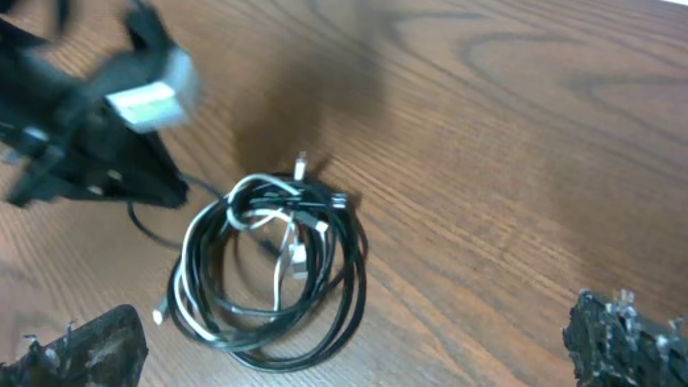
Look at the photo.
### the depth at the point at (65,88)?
Somewhere near 265 millimetres.

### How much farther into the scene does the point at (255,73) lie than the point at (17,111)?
Just about 229 millimetres.

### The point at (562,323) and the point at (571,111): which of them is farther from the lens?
That's the point at (571,111).

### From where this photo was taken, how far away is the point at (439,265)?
324 millimetres.

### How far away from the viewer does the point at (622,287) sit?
About 281 millimetres from the camera.

